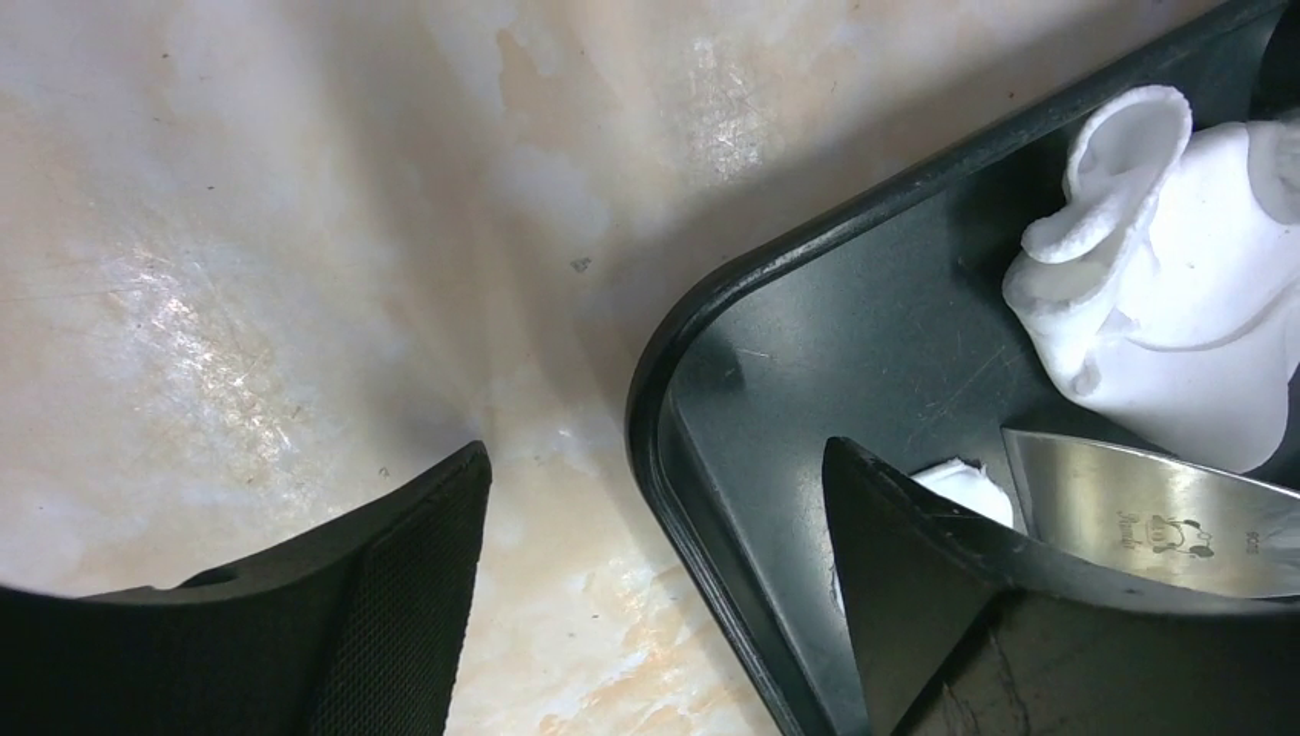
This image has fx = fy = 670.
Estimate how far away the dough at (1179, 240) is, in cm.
18.1
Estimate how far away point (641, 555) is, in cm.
17.9
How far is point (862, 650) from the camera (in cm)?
11.6
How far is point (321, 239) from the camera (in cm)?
12.4
